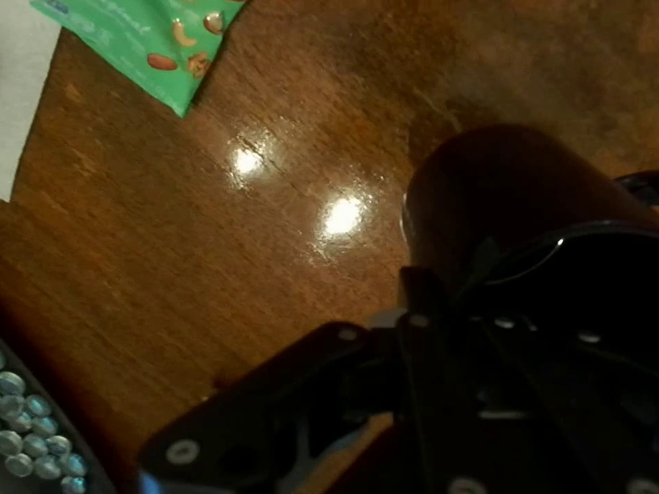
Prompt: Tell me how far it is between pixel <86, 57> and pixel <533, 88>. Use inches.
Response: 9.4 in

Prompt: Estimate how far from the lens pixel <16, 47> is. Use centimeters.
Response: 27.3 cm

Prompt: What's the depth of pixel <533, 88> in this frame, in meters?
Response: 0.262 m

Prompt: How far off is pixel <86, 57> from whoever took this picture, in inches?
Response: 10.8 in

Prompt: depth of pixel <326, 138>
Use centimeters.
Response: 27.9 cm

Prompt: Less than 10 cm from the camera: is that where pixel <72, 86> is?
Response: no

